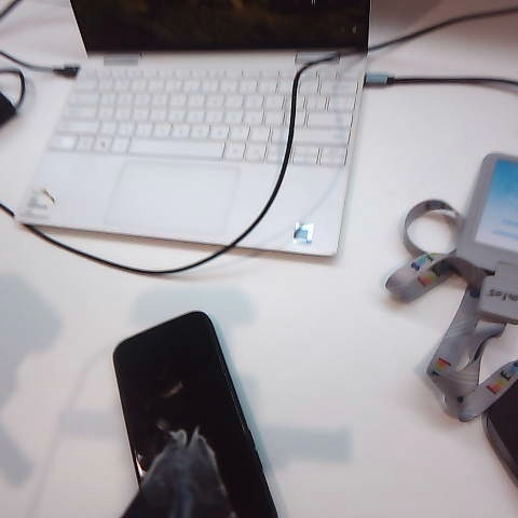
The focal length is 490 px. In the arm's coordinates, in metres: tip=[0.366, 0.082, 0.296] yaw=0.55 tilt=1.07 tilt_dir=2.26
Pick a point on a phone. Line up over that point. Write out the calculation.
Phone: pixel (173, 375)
Going straight down, the gripper lands at: (315, 507)
Offset right in the image ≈ -0.096 m
Offset up in the image ≈ 0.084 m
Image right, in the arm's axes = (cos(yaw), sin(yaw)) = (cos(0.55), sin(0.55)) = (0.853, 0.523)
Image up, in the arm's axes = (-sin(yaw), cos(yaw)) = (-0.523, 0.853)
Move = offset right × image right + offset up × image up = -0.096 × (0.853, 0.523) + 0.084 × (-0.523, 0.853) = (-0.126, 0.021) m
Target = tip + move = (0.366, 0.082) + (-0.126, 0.021) = (0.240, 0.103) m
Distance to move = √((-0.126)² + 0.021²) = 0.128 m
Already lined up (within 0.02 m)? 0.128 ≥ 0.02, so no
